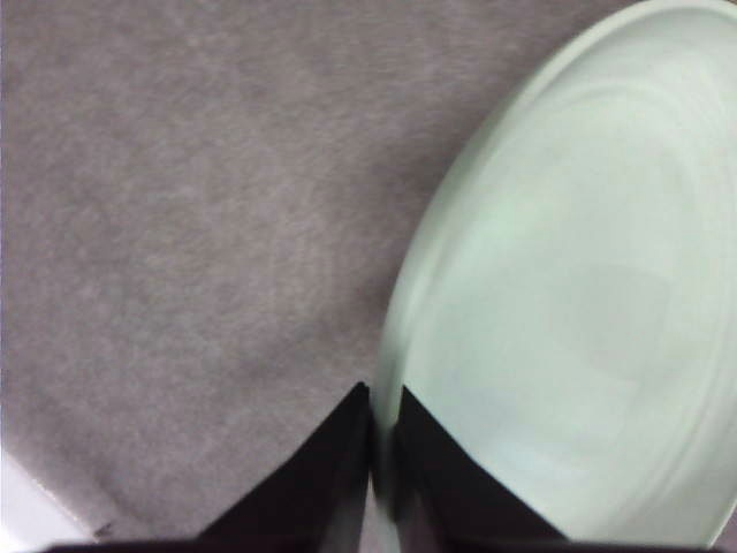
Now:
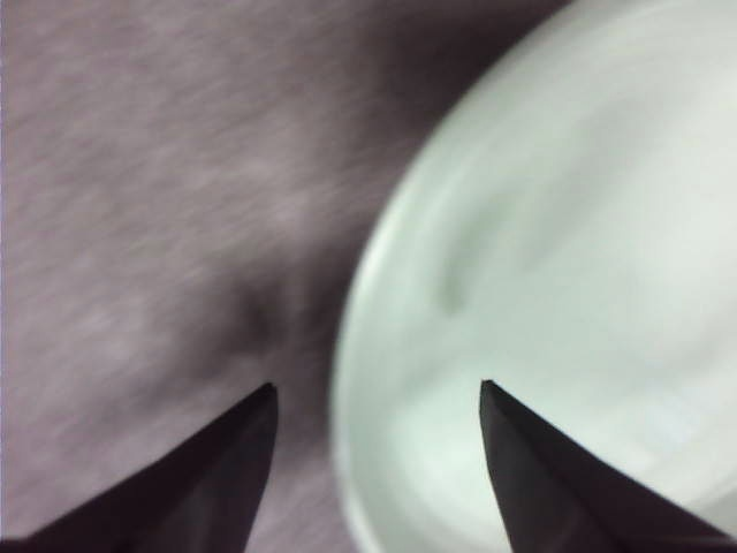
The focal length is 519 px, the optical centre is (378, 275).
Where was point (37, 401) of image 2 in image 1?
[45, 344]
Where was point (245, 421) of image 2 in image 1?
on the gripper
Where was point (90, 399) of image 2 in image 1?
[80, 343]
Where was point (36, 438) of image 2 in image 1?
[43, 372]
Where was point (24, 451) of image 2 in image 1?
[35, 381]
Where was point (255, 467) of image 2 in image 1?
on the gripper
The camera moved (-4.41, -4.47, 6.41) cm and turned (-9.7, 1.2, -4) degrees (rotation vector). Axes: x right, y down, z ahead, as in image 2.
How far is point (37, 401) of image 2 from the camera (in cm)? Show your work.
Same point in image 1: (45, 344)
Lens distortion: small
Corrected for the turn = (45, 344) rotated by (9.7, -1.2, 4) degrees = (30, 232)
Shift in y = 232 - 401 = -169 px
Pixels from centre = 232 - 275 = -43 px
Depth = (focal length * move down - pixels from centre * move ahead) / shift = (519 * (-4.47) - (-43) * 6.41) / (-169) = (-2319.93 - (-275.63)) / (-169) = -2044.3 / (-169) = 12.1 cm
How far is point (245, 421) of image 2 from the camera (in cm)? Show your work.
Same point in image 1: it moves with the camera, so can't triangulate
Depth by eye ≈ 10.3 cm
